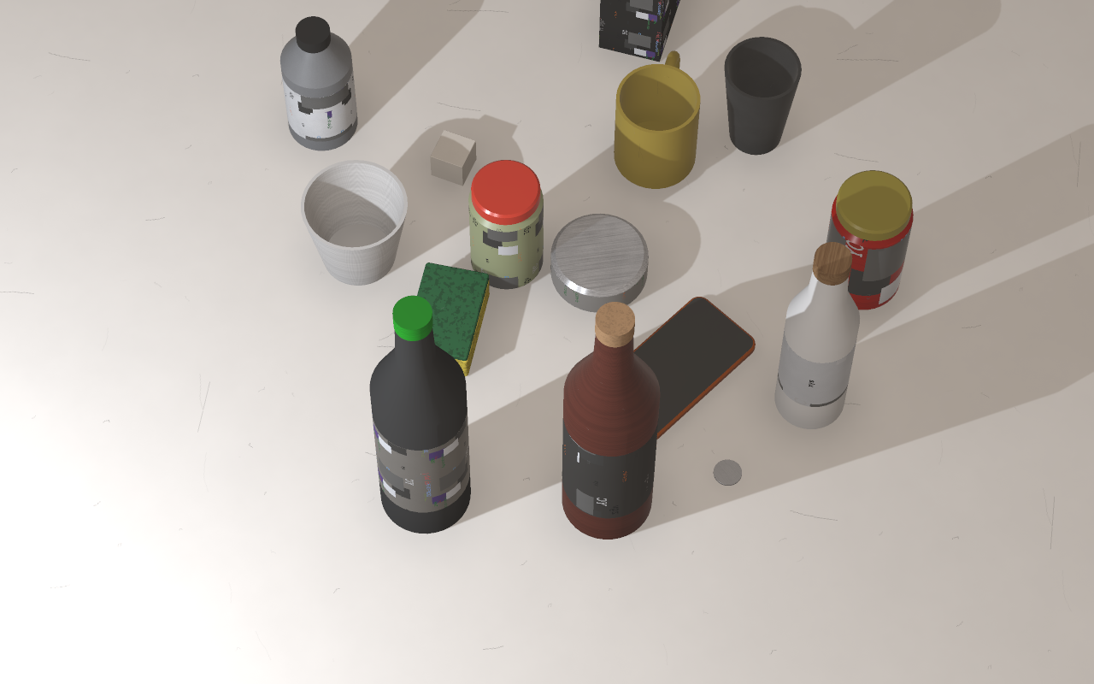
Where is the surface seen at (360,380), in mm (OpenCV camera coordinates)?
(-161, 33, 2501)

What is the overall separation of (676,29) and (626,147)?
7.00 inches

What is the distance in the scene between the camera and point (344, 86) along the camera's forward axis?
8.368ft

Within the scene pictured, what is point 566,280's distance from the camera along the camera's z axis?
251.2 centimetres

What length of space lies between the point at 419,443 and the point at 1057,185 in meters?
0.677

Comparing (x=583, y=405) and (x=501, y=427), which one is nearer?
(x=583, y=405)

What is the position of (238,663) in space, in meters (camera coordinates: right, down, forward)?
(-0.252, 0.262, 2.370)

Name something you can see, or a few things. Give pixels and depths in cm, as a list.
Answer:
- cup (355, 219): 256.9 cm

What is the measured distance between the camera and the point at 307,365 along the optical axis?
250.8 centimetres

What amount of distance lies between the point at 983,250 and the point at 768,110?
228 millimetres

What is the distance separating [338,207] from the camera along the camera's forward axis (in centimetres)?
255.1

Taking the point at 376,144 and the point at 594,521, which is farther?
the point at 376,144

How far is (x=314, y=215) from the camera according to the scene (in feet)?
8.276

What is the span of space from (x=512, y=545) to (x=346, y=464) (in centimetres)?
16.0

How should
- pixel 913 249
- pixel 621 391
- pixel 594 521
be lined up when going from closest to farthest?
pixel 621 391, pixel 594 521, pixel 913 249

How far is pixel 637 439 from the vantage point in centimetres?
228.3

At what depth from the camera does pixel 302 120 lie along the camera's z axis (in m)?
2.582

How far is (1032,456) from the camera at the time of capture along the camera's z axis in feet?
8.089
